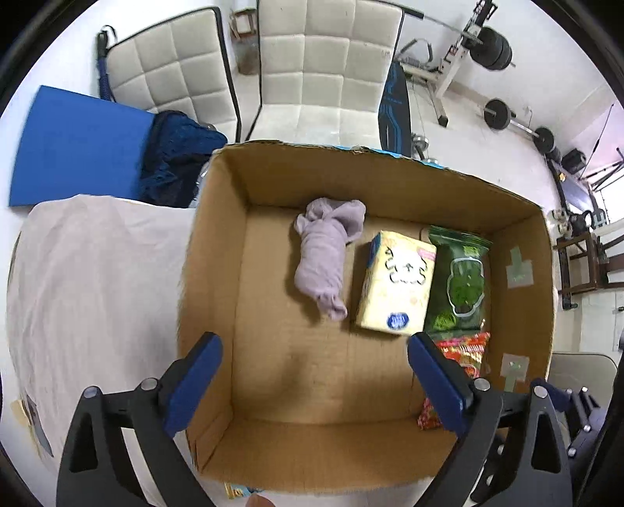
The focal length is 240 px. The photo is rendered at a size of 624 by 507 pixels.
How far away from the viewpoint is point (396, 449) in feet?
0.535

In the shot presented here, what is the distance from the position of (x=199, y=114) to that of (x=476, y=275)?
2.661 ft

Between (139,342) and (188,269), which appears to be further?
(139,342)

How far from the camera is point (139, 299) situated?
0.751 ft

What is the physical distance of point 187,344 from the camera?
0.432 feet

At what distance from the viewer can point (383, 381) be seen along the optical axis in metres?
0.231

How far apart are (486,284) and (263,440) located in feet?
1.040

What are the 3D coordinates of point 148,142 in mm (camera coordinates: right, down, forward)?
(-475, -354, 505)

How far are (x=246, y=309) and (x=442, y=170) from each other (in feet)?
0.718

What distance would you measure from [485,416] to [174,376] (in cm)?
10.5

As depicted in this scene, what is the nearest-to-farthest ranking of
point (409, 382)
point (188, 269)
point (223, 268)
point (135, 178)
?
point (188, 269)
point (223, 268)
point (409, 382)
point (135, 178)

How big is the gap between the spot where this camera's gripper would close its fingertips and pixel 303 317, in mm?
108

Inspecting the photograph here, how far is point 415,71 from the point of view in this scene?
3.861ft

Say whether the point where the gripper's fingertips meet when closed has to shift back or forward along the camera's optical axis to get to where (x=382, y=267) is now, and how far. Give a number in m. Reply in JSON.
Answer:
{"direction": "forward", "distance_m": 0.078}

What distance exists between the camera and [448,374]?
2.79 inches

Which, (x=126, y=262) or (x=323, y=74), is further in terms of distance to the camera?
(x=323, y=74)

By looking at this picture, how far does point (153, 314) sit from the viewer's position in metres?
0.228

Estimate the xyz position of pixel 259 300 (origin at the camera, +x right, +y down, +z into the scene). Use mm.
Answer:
(-54, 35, 236)

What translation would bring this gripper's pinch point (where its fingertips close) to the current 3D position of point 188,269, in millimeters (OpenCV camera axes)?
(-78, -32, 5)

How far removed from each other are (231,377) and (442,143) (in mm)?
1571

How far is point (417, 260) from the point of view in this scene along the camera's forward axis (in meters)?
0.210

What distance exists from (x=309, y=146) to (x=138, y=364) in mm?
296

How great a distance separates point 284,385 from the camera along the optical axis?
0.727ft

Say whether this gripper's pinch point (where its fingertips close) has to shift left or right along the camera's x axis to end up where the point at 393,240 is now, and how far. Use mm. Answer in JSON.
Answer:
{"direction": "right", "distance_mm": 74}

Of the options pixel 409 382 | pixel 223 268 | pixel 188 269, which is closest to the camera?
pixel 188 269

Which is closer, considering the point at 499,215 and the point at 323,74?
the point at 499,215

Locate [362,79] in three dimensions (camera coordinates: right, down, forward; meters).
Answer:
(0.148, -0.562, 0.555)
